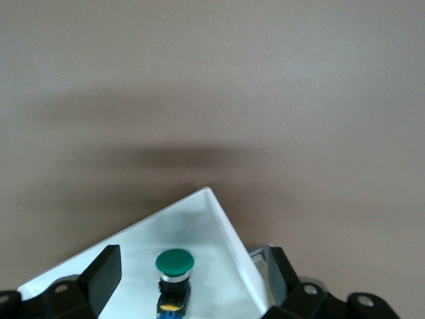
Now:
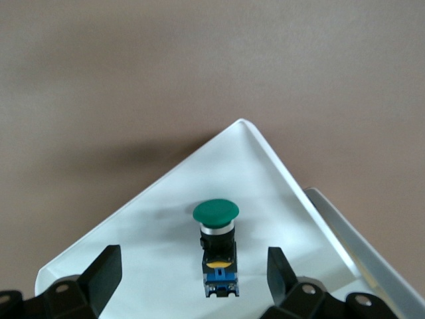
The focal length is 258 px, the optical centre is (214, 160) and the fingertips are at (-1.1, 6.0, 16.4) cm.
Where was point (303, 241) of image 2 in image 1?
[241, 293]
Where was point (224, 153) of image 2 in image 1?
[189, 212]
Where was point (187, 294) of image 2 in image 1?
out of view
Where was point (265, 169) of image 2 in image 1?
[220, 230]
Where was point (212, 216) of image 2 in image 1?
[170, 266]
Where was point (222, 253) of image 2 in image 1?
[175, 297]
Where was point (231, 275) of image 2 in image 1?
[179, 317]
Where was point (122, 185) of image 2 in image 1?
[103, 219]
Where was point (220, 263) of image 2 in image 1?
[171, 307]
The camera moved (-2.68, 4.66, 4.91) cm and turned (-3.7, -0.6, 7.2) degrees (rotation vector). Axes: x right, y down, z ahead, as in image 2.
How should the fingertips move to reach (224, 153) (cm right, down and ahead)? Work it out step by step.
Match in image 1: (189, 212)
Lens distortion: small
Without the rotation = (189, 212) rotated by (3.7, 0.6, -7.2) degrees = (198, 197)
Shift in y = 197 - 153 = 44 px
Pixels from centre = 197 - 160 = 37 px
Depth = (focal length * move down - pixels from centre * move ahead) / shift = (258 * 4.66 - 37 * 4.91) / 44 = (1202.28 - 181.67) / 44 = 1020.61 / 44 = 23.2 cm
Right of the camera = (x - centre x) * depth / focal length = (224 - 214) * 23.2 / 258 = 0.9 cm
Down from the camera = (y - centre y) * depth / focal length = (153 - 160) * 23.2 / 258 = -0.6 cm
Offset = (right, down, depth) - fingertips = (0.9, -0.6, 23.2) - (-1.1, 6.0, 16.4) = (2.0, -6.6, 6.8) cm
Between the fingers? no
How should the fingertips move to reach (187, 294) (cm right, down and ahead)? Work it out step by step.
Match in image 1: out of view, so can't triangulate
Estimated depth: about 28.2 cm
Right of the camera = (x - centre x) * depth / focal length = (187 - 214) * 28.2 / 258 = -3.0 cm
Down from the camera = (y - centre y) * depth / focal length = (294 - 160) * 28.2 / 258 = 14.6 cm
Offset = (right, down, depth) - fingertips = (-3.0, 14.6, 28.2) - (-1.1, 6.0, 16.4) = (-1.9, 8.6, 11.8) cm
Between the fingers? no
